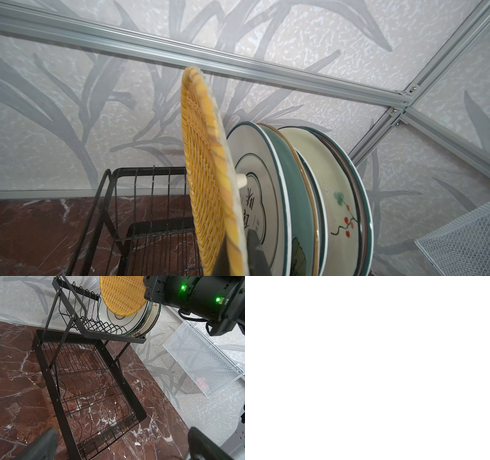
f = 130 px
### What about the rack at (114, 337), within 40 centimeters of the jaw tips? Return a boolean.
true

